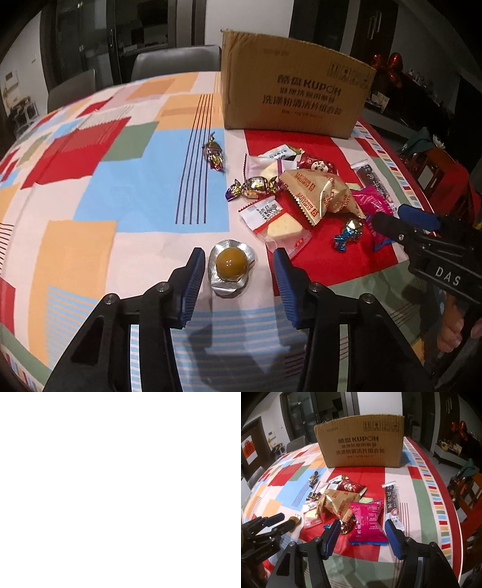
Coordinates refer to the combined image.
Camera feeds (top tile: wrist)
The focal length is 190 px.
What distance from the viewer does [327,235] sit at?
0.165 meters

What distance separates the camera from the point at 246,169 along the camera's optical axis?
20.0cm

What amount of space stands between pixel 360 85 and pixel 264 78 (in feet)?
0.514

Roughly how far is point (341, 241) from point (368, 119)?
2530 millimetres

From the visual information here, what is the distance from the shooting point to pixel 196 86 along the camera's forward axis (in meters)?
0.407

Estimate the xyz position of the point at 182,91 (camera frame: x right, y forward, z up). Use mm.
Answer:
(-141, 383, 282)

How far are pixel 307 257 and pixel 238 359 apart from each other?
0.102 m

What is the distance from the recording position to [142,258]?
0.453 ft

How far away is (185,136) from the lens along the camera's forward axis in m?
0.250

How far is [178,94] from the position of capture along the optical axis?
0.369 metres

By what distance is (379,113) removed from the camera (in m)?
1.684

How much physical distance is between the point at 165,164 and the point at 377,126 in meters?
2.782

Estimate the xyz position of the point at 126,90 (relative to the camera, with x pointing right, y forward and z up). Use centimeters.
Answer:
(-35.3, 42.4, 36.2)

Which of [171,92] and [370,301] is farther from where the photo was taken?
[171,92]

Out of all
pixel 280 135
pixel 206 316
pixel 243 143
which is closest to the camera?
pixel 206 316

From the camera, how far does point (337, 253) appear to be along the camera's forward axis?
0.153 meters

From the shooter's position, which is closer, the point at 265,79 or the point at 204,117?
the point at 265,79
